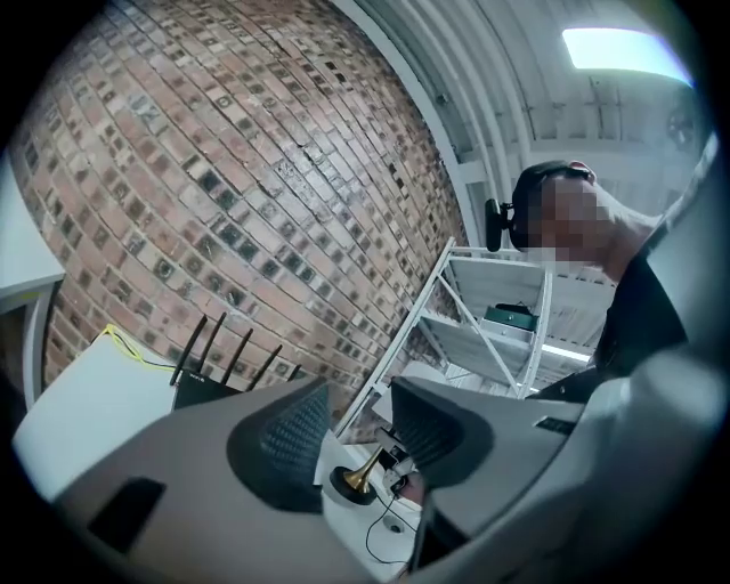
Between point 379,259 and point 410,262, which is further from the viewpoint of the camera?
point 410,262

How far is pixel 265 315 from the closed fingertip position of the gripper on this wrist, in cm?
51.0

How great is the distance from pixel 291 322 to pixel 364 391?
52.7cm

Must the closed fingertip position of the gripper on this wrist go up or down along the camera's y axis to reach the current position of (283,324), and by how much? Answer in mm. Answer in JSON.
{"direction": "down", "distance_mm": 69}

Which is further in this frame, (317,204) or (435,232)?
(435,232)

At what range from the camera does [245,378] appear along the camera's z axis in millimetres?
480

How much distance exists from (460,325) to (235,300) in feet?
3.089

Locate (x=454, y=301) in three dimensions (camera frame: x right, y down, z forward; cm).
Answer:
(83.0, 11.8, 145.7)

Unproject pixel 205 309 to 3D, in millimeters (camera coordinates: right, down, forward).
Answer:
(-446, 60, 388)

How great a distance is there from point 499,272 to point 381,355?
869 millimetres

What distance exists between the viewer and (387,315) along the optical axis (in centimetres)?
87.8

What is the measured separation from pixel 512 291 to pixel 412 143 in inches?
44.20

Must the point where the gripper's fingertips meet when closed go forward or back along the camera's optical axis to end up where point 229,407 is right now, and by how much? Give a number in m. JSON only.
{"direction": "back", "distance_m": 0.061}

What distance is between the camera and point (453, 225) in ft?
4.020

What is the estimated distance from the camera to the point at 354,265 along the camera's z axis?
2.282 ft

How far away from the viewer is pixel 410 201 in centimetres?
85.6

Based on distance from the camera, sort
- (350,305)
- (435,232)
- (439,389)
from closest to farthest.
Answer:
1. (439,389)
2. (350,305)
3. (435,232)

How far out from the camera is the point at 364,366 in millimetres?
834

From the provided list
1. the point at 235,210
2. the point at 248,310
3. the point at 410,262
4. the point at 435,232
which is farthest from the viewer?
the point at 435,232

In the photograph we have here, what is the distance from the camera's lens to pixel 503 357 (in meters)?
0.690

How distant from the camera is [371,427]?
3.290ft

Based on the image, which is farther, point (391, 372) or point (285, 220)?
point (391, 372)

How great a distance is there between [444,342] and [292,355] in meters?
1.041

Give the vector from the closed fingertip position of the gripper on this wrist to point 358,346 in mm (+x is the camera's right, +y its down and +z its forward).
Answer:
(-29, 217, 675)

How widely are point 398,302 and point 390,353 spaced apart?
0.271 m

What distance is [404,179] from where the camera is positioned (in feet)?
2.637

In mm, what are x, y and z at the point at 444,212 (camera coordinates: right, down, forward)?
(578, -543, 1106)
